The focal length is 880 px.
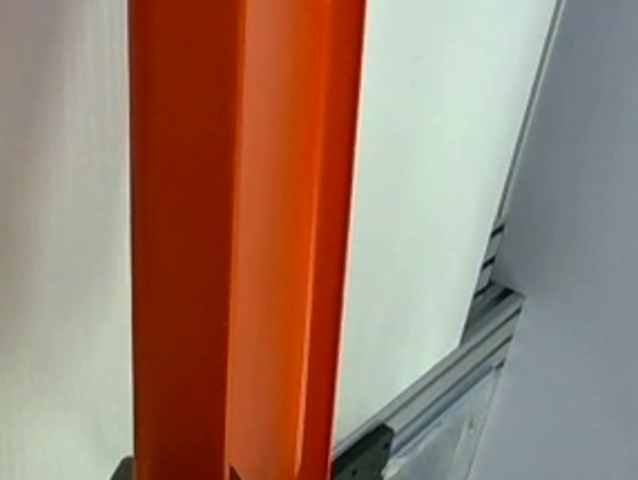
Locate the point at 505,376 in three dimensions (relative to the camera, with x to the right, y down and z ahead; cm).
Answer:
(17.1, 12.8, 83.5)

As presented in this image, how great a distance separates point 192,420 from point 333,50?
0.183 m

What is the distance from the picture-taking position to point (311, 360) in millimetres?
273

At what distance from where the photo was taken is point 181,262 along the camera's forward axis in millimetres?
86

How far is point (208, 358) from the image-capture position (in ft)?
0.290

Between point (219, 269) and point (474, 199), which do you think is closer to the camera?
point (219, 269)

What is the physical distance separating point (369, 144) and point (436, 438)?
14.46 inches

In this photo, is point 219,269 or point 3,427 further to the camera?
point 3,427

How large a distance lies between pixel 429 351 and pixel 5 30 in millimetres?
471

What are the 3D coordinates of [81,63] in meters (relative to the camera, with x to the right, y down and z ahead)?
(-0.077, -0.057, 0.287)

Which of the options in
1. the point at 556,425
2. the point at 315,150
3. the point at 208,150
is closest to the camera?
the point at 208,150

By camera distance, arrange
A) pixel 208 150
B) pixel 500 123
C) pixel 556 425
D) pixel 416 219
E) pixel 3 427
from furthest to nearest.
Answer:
pixel 556 425 → pixel 500 123 → pixel 416 219 → pixel 3 427 → pixel 208 150

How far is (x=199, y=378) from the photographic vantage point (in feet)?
0.292

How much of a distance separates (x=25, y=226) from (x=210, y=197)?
0.739 ft

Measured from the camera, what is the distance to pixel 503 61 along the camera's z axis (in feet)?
1.843

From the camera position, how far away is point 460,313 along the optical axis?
0.692 m

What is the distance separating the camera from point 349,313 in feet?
1.730

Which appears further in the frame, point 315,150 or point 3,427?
point 3,427

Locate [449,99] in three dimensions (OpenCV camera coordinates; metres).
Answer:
(0.071, -0.077, 0.523)

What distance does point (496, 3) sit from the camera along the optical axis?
52.0 cm

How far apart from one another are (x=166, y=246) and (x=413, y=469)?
0.691 meters

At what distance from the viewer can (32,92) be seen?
27.4 cm
